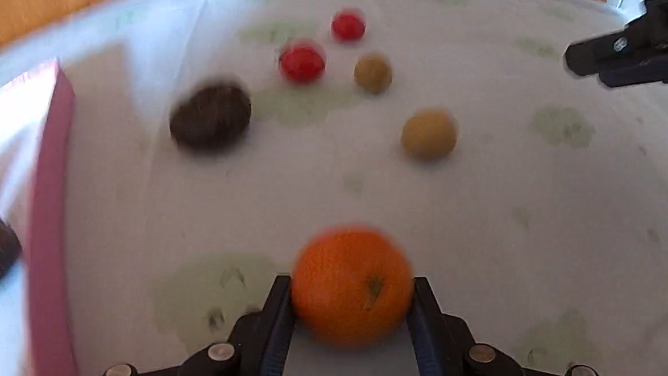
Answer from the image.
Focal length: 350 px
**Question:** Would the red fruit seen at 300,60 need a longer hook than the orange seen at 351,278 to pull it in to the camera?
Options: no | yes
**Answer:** yes

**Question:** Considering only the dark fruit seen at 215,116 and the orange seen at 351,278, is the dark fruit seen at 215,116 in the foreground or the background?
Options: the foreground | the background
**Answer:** the background

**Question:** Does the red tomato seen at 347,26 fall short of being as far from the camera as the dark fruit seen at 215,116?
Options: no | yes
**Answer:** no

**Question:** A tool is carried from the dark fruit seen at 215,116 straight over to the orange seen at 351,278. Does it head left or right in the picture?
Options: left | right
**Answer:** right

